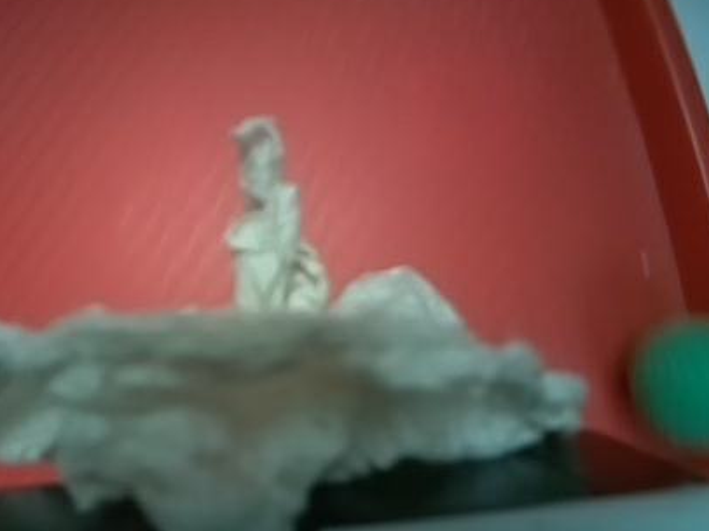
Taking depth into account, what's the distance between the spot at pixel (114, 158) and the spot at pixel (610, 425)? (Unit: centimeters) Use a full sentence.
A string stretched from the spot at pixel (114, 158) to the spot at pixel (610, 425) would measure 19.9 cm.
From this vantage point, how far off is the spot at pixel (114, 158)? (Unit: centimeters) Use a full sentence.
The z-distance from the camera to the spot at pixel (114, 158) is 19.9 cm.
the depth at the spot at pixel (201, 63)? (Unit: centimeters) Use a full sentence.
From the lens, the spot at pixel (201, 63) is about 20.9 cm away.
